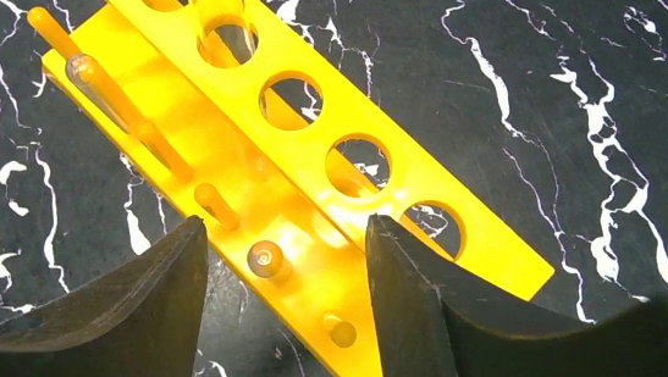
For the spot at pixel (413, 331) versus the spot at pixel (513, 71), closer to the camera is the spot at pixel (413, 331).
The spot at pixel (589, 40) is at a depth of 29.1 centimeters.
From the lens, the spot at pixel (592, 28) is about 29.3 centimeters away.
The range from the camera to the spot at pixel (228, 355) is 24.6 centimeters.
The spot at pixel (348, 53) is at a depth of 28.1 centimeters.
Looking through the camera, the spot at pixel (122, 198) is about 25.8 centimeters away.
